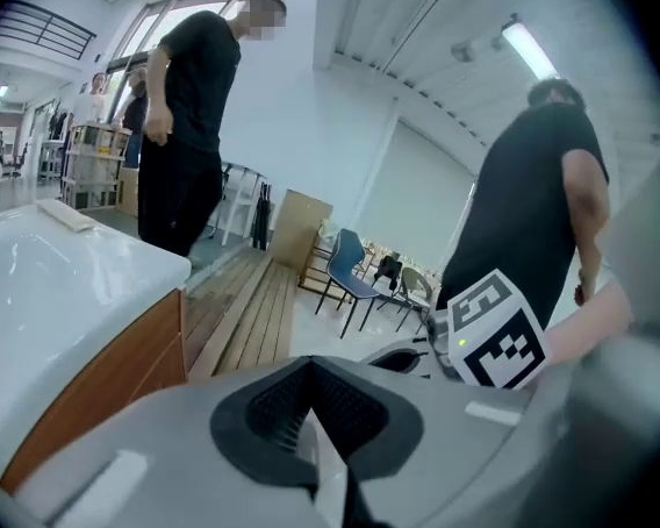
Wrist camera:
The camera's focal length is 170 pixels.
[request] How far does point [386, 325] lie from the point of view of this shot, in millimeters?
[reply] Roughly 2013 mm
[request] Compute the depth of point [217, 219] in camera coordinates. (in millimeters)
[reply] Roughly 1501 mm
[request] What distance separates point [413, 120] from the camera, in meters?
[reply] Roughly 2.006 m
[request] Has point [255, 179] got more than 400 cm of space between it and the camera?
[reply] No
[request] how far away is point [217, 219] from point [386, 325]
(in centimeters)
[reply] Roughly 219.7 cm
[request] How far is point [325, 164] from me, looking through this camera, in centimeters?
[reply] Roughly 198.5 cm
